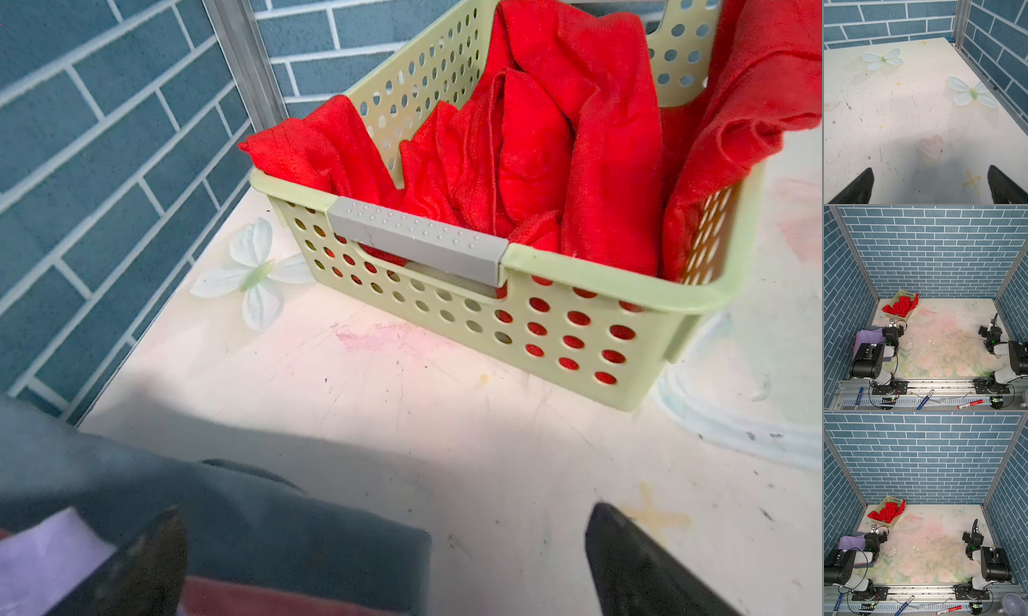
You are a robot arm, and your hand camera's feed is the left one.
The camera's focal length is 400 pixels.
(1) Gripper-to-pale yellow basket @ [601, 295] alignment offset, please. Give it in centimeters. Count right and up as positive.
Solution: 7.3, 2.4
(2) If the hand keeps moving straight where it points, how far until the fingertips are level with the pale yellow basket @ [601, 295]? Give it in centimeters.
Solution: 5.5
